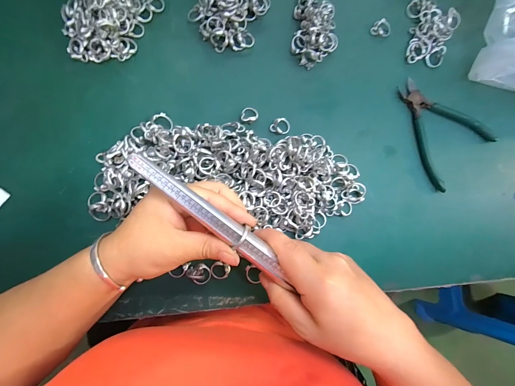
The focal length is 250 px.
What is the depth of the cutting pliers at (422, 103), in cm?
34.1
